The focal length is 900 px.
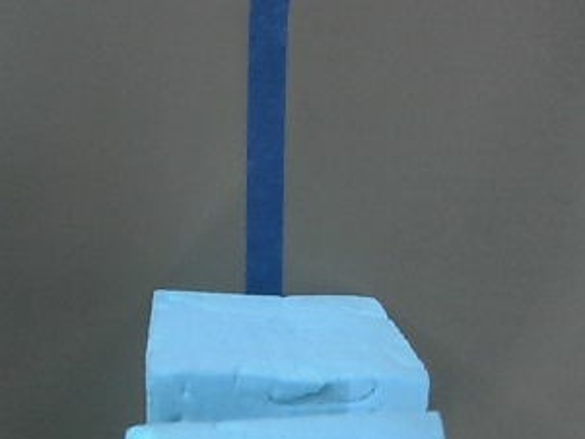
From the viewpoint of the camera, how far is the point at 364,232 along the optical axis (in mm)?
244

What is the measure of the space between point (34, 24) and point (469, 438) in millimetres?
164

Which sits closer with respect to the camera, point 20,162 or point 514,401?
point 20,162

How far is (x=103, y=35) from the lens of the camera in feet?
0.74

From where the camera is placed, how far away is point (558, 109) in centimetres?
24.3

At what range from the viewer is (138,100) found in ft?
0.76

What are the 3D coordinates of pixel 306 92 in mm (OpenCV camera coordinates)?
(3, -33, 235)

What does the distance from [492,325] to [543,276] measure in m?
0.02

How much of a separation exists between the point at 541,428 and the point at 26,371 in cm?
14.5

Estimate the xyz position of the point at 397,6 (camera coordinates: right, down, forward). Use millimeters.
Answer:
(27, -54, 232)

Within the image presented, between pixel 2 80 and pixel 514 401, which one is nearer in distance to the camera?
pixel 2 80

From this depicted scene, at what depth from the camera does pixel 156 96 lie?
23.1 centimetres

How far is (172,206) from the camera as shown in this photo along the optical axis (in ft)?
0.78

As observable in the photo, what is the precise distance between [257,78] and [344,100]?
0.02 metres

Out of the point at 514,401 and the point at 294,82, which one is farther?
the point at 514,401

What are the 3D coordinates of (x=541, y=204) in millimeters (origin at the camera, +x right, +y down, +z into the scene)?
(66, -4, 248)

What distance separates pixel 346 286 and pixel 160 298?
0.05 meters

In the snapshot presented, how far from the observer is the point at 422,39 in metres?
0.23

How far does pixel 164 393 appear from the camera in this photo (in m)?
0.19

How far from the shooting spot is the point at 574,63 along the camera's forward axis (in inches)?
9.47
